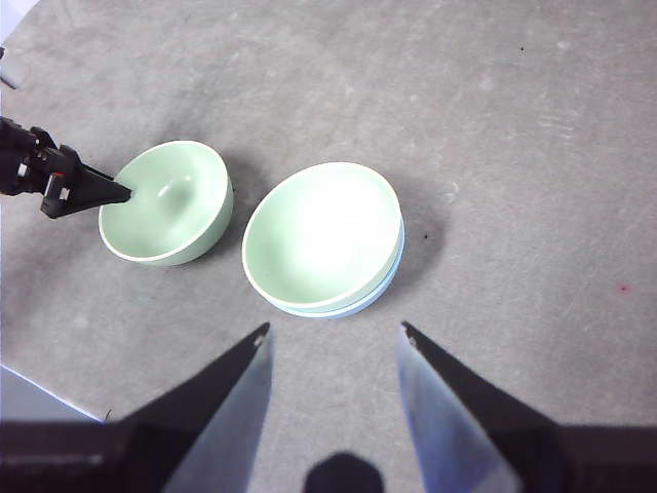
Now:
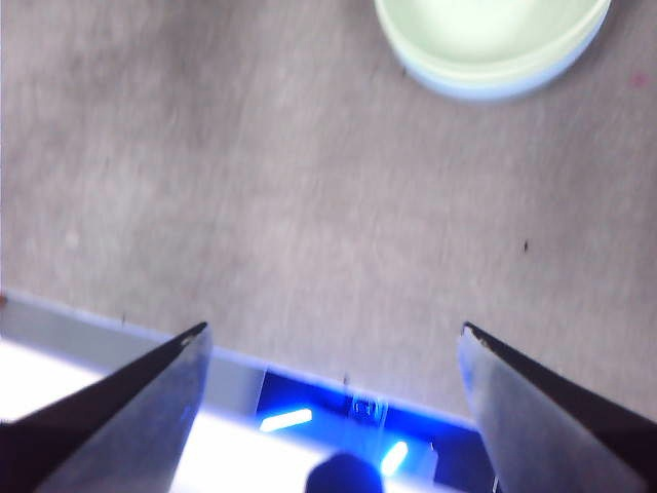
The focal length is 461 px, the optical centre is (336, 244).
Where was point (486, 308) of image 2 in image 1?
hidden
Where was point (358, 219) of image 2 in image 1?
[363, 360]
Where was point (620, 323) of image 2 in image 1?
out of view
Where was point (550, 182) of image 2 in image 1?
[543, 364]
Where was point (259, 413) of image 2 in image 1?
on the gripper
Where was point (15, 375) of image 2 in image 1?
out of view
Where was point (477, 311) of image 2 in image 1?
hidden
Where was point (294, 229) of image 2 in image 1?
[300, 356]
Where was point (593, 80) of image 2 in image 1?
[586, 283]
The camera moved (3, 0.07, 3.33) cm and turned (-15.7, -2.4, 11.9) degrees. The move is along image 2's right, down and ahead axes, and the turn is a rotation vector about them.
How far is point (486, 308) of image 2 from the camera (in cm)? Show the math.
Match in image 1: hidden, so can't triangulate
Estimated depth ≈ 32.2 cm
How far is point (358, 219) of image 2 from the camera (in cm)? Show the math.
Match in image 1: (363, 360)
Lens distortion: small
With the camera's turn undone = (363, 360) rotated by (15.7, 2.4, -11.9) degrees = (391, 223)
Parallax in x = 391 − 358 = 33 px
Pixels from centre = 391 − 336 = 55 px
Depth = (focal length × move right − pixels from centre × move ahead) / parallax = (461 × 3 − 55 × 3.33) / 33 = (1383 − 183.15) / 33 = 1199.85 / 33 = 36.4 cm
